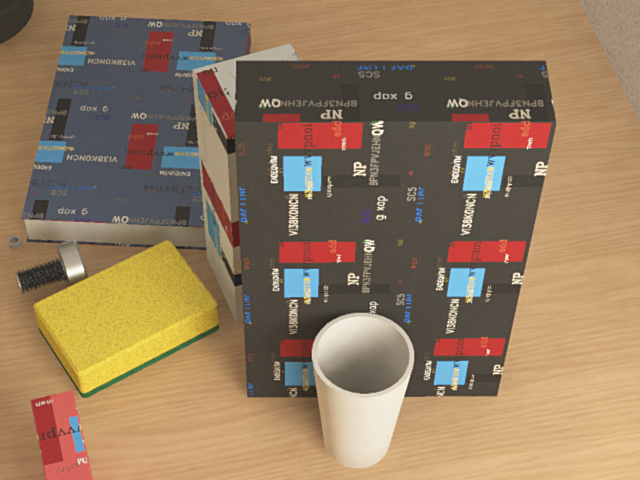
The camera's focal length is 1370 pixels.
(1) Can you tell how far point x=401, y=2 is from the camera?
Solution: around 1.254 m
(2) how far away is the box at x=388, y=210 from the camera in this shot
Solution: around 0.823 m
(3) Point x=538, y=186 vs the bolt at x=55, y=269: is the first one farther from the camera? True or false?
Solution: false
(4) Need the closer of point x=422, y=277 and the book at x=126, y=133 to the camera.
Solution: point x=422, y=277
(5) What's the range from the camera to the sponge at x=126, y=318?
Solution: around 0.987 m
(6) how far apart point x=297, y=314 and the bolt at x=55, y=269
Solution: around 0.219 m
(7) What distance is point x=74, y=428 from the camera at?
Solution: around 0.875 m
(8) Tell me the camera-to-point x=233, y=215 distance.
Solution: around 0.927 m
